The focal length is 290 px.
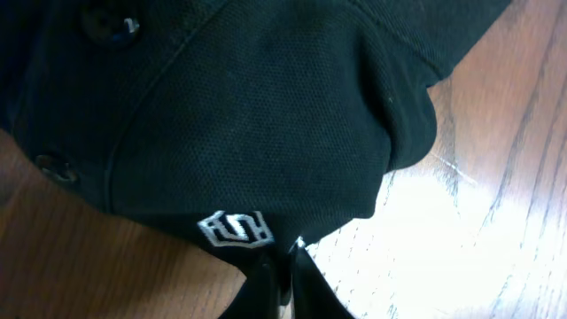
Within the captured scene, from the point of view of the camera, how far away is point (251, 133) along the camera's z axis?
7.2 centimetres

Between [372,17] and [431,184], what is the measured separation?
0.11 meters

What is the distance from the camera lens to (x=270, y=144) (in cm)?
7.3

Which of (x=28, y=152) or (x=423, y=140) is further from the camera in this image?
(x=423, y=140)

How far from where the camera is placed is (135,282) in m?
0.13

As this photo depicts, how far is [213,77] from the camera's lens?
0.07m

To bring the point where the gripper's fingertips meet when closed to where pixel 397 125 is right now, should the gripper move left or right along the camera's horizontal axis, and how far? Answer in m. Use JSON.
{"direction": "right", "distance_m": 0.037}

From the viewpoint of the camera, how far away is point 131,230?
134 millimetres

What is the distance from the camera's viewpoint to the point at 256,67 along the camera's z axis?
72 millimetres

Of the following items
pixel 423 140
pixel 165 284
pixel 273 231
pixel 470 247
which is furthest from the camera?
pixel 470 247

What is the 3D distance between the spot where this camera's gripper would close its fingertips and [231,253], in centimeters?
2.0

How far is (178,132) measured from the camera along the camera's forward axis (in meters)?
0.07

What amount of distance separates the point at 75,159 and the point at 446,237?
0.573ft

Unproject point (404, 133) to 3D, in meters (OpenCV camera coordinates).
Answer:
(0.039, -0.009, 0.095)

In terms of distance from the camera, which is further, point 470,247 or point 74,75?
point 470,247

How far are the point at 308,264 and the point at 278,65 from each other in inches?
2.12

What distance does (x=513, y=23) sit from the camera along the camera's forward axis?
17.4 cm

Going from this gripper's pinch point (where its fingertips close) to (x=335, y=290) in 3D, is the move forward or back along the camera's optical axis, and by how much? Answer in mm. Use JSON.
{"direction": "forward", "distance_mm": 54}

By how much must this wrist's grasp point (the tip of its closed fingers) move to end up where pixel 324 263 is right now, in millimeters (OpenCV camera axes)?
(21, 20, 54)

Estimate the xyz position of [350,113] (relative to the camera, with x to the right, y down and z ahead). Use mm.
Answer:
(18, -13, 81)

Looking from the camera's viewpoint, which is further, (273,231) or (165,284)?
(165,284)

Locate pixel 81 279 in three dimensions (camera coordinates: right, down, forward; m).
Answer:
(-0.093, 0.055, 0.130)

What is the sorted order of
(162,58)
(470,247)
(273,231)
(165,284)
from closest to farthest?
(162,58), (273,231), (165,284), (470,247)

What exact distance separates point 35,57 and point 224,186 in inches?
2.19

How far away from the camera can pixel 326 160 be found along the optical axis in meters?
0.08

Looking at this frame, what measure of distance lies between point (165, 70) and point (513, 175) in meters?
0.20

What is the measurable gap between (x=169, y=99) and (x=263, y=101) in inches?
0.87
